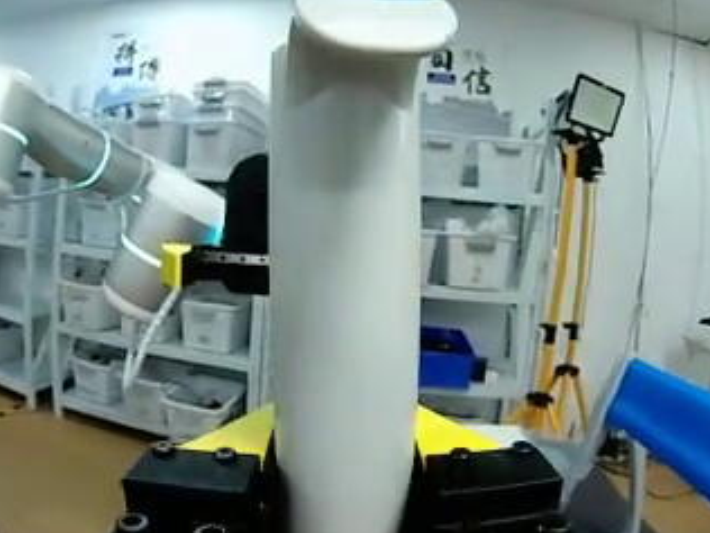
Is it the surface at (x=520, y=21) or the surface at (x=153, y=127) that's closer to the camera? The surface at (x=153, y=127).
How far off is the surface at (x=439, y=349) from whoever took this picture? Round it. Approximately 2.2 m.
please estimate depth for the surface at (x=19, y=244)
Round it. Approximately 2.1 m.
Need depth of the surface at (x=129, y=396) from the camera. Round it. Approximately 2.1 m.
